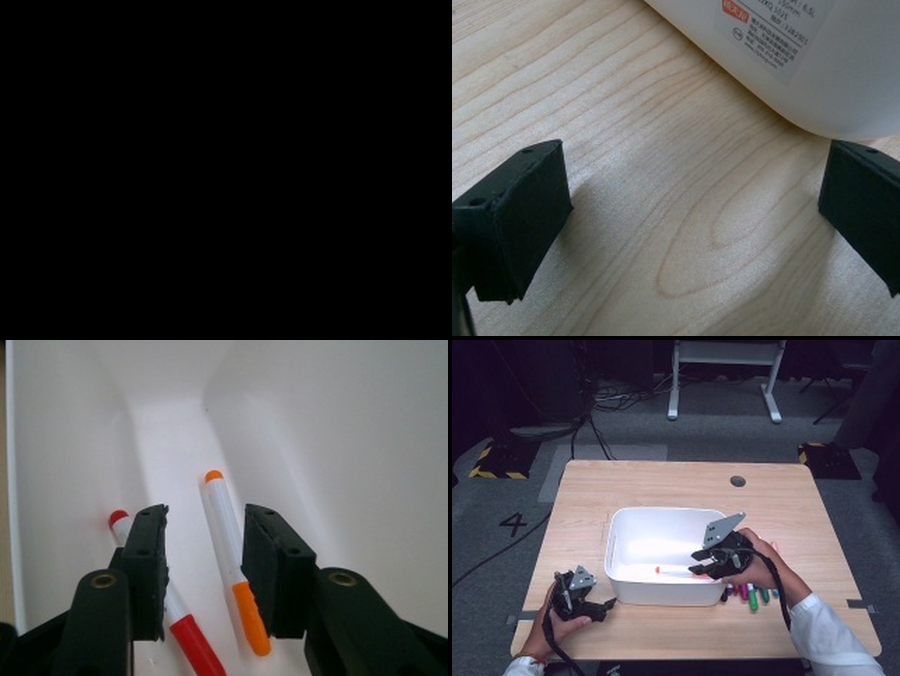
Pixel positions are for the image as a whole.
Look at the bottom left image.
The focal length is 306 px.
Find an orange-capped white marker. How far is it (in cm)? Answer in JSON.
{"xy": [225, 543], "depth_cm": 22.2}
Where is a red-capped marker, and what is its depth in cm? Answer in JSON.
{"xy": [192, 637], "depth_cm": 19.9}
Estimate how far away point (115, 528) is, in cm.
21.9
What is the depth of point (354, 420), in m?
0.19
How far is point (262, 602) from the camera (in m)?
0.09
